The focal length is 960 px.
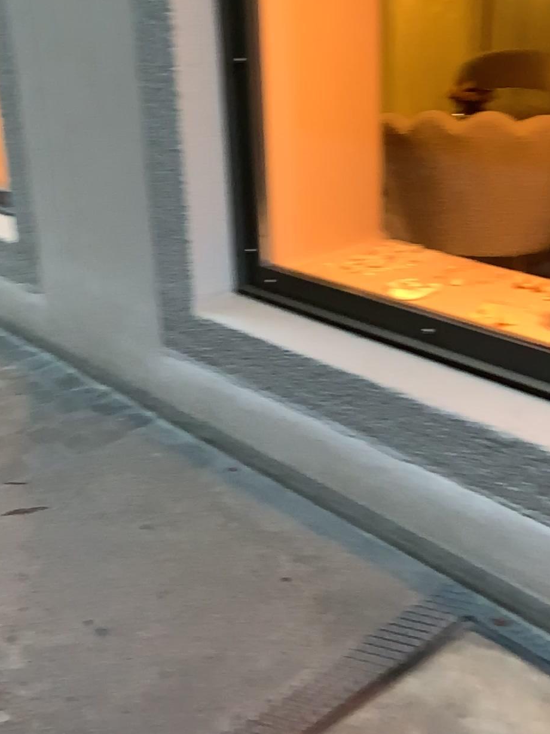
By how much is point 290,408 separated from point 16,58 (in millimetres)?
1378

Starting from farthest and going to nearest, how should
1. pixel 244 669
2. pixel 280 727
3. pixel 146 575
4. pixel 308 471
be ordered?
pixel 308 471
pixel 146 575
pixel 244 669
pixel 280 727

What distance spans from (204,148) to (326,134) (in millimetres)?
368

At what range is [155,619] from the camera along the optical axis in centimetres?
190

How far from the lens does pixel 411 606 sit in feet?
6.21

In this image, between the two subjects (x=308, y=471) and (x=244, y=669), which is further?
(x=308, y=471)

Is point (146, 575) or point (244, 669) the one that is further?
point (146, 575)

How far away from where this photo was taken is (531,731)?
1.58m

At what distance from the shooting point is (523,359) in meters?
1.88

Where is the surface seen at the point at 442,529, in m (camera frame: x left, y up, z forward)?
(-0.34, -0.32, 1.94)

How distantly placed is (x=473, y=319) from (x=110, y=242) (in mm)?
1117

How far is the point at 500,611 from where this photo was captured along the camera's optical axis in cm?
186

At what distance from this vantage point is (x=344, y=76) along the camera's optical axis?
2482mm

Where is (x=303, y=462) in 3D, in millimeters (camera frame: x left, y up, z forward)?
(-66, -219, 2227)

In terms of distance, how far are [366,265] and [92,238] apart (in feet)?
2.64

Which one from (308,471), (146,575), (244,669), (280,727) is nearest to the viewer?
(280,727)

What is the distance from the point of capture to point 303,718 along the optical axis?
1.63 m

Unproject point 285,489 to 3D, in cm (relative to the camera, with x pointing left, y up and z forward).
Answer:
(-3, -29, 230)

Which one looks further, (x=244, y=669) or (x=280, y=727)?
(x=244, y=669)

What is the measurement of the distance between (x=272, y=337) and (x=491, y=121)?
1.36 m

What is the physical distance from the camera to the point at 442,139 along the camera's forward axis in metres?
3.18

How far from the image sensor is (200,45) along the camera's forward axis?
7.32 feet

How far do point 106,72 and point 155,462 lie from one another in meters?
1.01
